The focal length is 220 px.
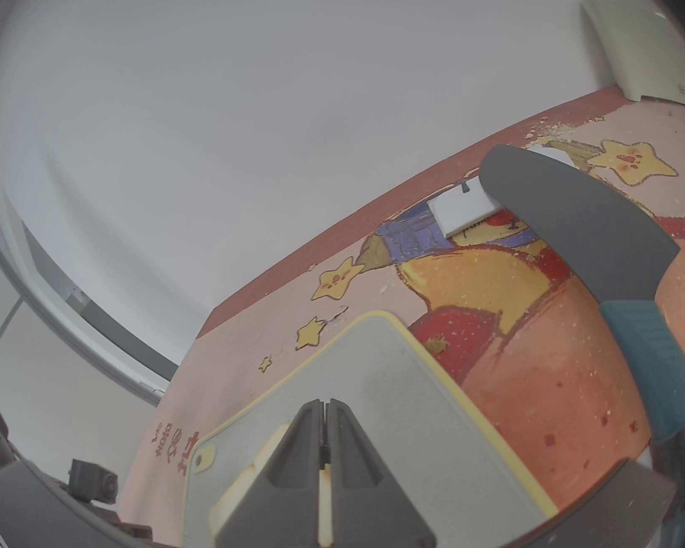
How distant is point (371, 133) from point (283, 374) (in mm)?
318

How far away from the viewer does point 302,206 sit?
36.3 cm

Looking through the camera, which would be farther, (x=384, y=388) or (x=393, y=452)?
(x=384, y=388)

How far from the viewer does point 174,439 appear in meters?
0.20

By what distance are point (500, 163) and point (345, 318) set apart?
0.581ft

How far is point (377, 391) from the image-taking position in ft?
0.36

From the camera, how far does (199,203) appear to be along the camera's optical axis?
0.37m

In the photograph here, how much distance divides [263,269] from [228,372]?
0.866 feet

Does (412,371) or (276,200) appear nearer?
(412,371)

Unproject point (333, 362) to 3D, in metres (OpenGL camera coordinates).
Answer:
(-0.006, -0.063, -0.148)

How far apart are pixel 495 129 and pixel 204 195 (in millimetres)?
497

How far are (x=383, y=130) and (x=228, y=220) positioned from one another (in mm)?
320

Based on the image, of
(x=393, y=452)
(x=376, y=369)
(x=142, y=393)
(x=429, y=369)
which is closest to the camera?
(x=393, y=452)

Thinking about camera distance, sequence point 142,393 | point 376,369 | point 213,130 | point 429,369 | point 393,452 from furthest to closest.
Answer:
point 142,393 > point 213,130 > point 376,369 > point 429,369 > point 393,452

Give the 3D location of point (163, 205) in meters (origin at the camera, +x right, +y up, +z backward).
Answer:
(-0.389, 0.160, -0.382)

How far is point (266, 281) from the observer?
40.9 centimetres

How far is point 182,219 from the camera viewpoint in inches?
15.83

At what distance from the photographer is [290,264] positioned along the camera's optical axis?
38.1 centimetres

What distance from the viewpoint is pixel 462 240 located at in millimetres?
157

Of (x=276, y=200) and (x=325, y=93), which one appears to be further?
(x=276, y=200)

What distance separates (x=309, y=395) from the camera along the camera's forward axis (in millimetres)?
137

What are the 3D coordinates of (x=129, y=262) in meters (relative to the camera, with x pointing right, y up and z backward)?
(-0.683, 0.053, -0.516)

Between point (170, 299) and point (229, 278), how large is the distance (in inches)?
12.74
